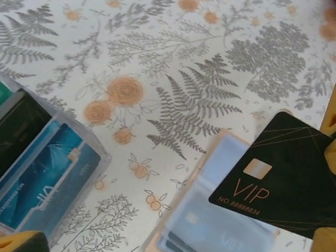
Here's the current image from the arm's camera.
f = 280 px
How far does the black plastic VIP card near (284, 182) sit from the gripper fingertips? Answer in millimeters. 66 mm
